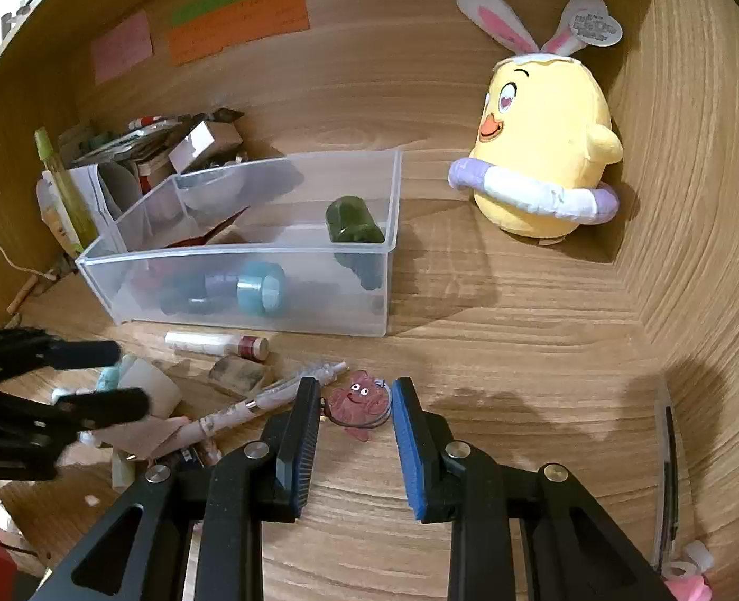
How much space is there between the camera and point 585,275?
247 mm

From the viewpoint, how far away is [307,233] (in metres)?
0.319

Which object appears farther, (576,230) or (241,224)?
(241,224)

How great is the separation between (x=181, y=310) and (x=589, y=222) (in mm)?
318

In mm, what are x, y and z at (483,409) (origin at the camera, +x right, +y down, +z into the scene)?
(65, 61, 170)

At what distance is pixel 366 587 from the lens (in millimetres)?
104

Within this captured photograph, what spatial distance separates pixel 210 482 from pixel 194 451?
0.115 m

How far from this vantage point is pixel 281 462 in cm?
7.2

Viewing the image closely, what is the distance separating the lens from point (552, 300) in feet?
0.750

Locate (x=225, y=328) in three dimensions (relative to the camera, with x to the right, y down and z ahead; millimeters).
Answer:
(-110, 21, 232)

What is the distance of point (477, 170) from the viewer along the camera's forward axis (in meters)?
0.232

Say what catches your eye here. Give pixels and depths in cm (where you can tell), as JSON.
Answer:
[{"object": "coloured notes", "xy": [237, 23]}, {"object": "small red charm", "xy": [361, 401], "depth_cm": 11.9}]

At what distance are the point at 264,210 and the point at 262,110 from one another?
6.13 inches

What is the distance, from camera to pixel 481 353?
0.199 m

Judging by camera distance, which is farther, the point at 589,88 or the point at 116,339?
the point at 116,339

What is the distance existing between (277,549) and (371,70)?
435mm

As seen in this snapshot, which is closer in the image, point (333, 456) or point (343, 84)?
point (333, 456)

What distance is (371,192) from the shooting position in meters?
0.305
